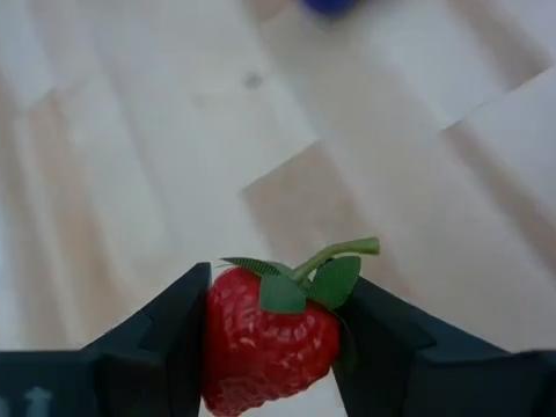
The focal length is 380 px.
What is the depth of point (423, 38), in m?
0.169
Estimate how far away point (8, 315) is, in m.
0.253
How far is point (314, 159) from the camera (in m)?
0.181
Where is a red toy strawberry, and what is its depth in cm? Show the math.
Location: (273, 328)
Endpoints: (283, 265), (300, 390)
Size in pixels = sqrt((300 - 283)**2 + (390 - 265)**2) = 126 px
Real size ~ 2.6 cm
Distance from the camera = focal length * real size / size in pixels = 380 * 2.6 / 126 = 7.8 cm
